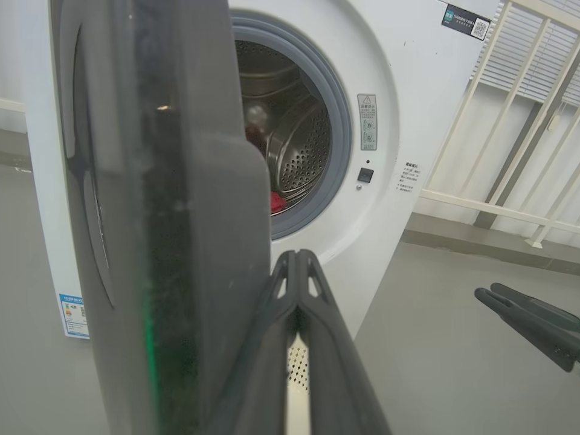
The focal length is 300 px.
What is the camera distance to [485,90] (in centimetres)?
125.9

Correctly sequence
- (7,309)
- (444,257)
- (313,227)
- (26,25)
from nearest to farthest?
(26,25) → (313,227) → (7,309) → (444,257)

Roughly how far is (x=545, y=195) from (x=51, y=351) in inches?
75.94

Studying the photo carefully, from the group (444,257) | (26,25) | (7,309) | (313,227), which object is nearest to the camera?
(26,25)

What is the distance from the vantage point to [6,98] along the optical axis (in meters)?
0.905

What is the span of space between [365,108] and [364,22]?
0.365 feet

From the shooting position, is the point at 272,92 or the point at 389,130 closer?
the point at 389,130

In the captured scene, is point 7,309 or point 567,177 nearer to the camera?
point 7,309

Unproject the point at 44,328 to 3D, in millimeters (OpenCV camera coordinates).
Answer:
(-531, 240, 631)

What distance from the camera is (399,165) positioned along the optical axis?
0.454m

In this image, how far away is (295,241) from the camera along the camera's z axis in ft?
1.728

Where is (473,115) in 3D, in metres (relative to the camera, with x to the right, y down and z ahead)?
(0.846, -0.468, 1.309)

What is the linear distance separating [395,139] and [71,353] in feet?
2.426

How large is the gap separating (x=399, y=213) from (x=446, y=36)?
26.4 centimetres

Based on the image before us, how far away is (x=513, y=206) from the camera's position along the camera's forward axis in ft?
4.714

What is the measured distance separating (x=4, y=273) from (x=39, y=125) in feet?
1.862

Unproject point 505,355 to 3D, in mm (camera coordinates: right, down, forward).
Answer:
(632, 405, 836)

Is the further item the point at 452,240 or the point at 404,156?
the point at 452,240

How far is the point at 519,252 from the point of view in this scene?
4.459 ft

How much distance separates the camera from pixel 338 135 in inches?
17.49

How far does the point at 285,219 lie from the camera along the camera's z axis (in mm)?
526

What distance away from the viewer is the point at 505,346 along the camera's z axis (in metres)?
0.871

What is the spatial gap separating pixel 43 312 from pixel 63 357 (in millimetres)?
144
